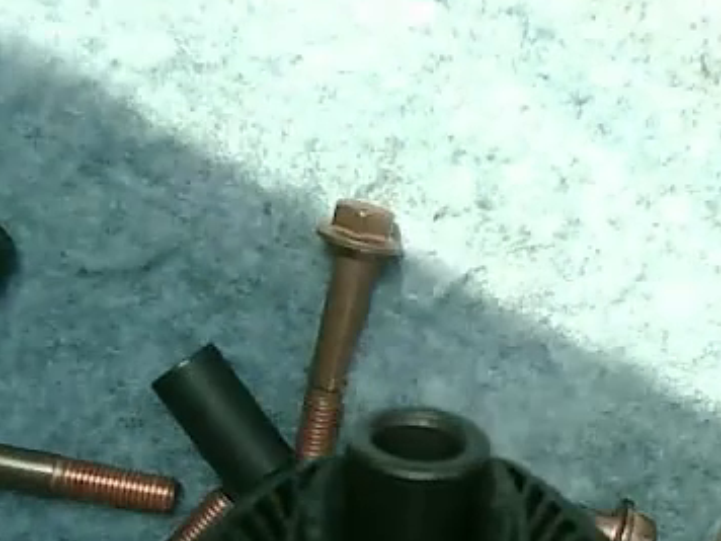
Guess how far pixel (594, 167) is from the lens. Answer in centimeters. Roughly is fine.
22 cm from the camera.
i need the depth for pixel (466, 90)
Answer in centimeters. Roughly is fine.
About 22 cm.
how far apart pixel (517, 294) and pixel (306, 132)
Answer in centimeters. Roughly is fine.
I'd say 7 cm.
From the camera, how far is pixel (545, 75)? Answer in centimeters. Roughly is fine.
Looks like 22 cm.
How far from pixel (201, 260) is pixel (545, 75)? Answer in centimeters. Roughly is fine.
Somewhere around 10 cm.
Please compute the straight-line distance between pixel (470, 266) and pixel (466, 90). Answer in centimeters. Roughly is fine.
Close to 4 cm.
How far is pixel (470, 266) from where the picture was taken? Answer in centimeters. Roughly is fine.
23 cm.
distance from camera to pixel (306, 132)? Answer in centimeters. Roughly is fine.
Looks like 23 cm.
